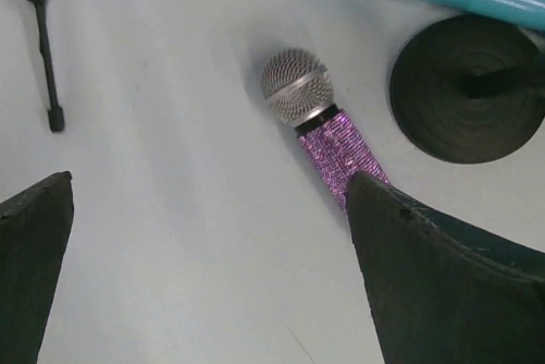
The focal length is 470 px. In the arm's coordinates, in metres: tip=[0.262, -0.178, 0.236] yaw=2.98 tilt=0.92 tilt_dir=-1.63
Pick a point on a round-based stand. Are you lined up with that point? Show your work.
Round-based stand: at (469, 130)
Where the gripper would land if lowered vertically: (252, 161)
Gap right in the picture ≈ 0.159 m
Gap up in the picture ≈ 0.022 m
Picture right, in the arm's axes = (cos(yaw), sin(yaw)) = (cos(2.98), sin(2.98)) = (-0.987, 0.161)
Picture up, in the arm's axes = (-sin(yaw), cos(yaw)) = (-0.161, -0.987)
Move = gap right × picture right + gap up × picture up = 0.159 × (-0.987, 0.161) + 0.022 × (-0.161, -0.987) = (-0.160, 0.004) m
Goal = tip + move = (0.262, -0.178) + (-0.160, 0.004) = (0.102, -0.174) m
Length of the move = √((-0.160)² + 0.004²) = 0.160 m
Lined up (within 0.02 m)? 0.160 ≥ 0.02, so no
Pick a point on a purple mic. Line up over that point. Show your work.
Purple mic: at (296, 77)
Where the gripper would land if lowered vertically: (252, 161)
Gap right in the picture ≈ 0.034 m
Gap up in the picture ≈ 0.058 m
Picture right, in the arm's axes = (cos(yaw), sin(yaw)) = (cos(2.98), sin(2.98)) = (-0.987, 0.161)
Picture up, in the arm's axes = (-sin(yaw), cos(yaw)) = (-0.161, -0.987)
Move = gap right × picture right + gap up × picture up = 0.034 × (-0.987, 0.161) + 0.058 × (-0.161, -0.987) = (-0.043, -0.052) m
Goal = tip + move = (0.262, -0.178) + (-0.043, -0.052) = (0.219, -0.230) m
Length of the move = √((-0.043)² + (-0.052)²) = 0.067 m
Lined up to begin with (within 0.02 m)? 0.067 ≥ 0.02, so no
